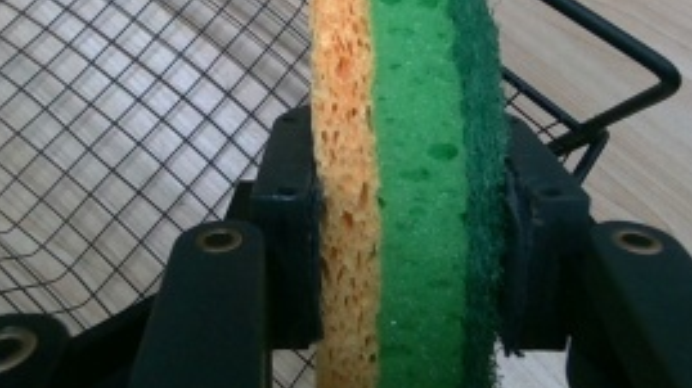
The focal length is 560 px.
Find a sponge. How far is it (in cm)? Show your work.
Location: (407, 106)
Edges: (320, 176), (502, 176)
Apparent size = 502 - 320 = 182 px
Actual size: about 2.6 cm
Depth = focal length * actual size / apparent size = 560 * 2.6 / 182 = 8.0 cm
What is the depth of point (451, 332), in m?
0.078
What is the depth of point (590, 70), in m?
0.245
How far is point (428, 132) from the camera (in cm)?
7.9
